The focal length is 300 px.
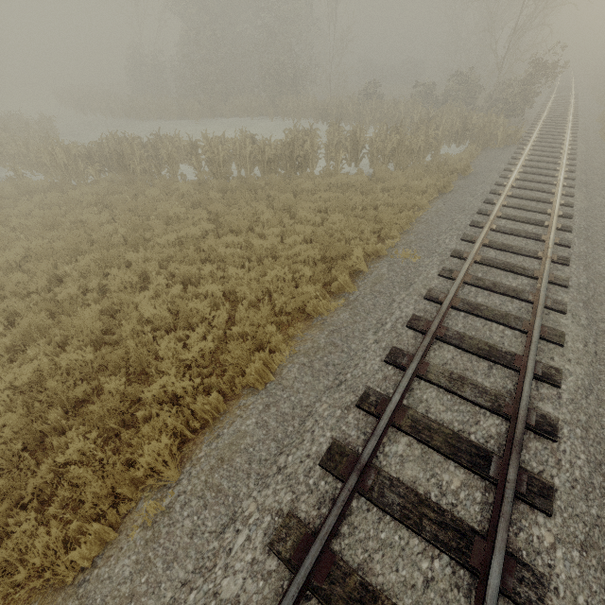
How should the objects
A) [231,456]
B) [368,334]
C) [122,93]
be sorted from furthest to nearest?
[122,93]
[368,334]
[231,456]

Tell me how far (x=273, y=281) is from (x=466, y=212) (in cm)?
695

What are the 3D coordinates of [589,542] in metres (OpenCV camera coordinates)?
(3.18, 2.66, 3.35)

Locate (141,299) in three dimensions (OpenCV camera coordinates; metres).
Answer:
(-3.84, -0.08, 7.21)

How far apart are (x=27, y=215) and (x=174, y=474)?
13.1 meters

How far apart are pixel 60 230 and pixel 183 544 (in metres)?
11.1

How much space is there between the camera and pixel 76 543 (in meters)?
3.79

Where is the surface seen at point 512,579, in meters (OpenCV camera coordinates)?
(2.11, 2.78, 3.04)

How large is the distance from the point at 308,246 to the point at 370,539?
683cm

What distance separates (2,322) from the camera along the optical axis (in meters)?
6.81

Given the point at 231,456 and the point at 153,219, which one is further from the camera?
the point at 153,219

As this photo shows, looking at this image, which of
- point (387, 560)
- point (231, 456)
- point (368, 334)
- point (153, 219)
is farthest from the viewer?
point (153, 219)

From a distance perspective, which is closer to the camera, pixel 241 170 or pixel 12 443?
pixel 12 443

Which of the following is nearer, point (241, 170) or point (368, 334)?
point (368, 334)

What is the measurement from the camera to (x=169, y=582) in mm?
3250

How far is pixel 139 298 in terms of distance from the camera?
7156 millimetres

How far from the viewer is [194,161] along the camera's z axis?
45.8ft

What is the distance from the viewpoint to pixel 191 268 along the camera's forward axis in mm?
8180

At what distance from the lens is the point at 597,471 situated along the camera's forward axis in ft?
12.9

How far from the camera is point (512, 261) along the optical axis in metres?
7.56

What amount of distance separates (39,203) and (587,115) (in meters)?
34.9

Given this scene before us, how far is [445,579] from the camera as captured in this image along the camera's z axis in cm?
310
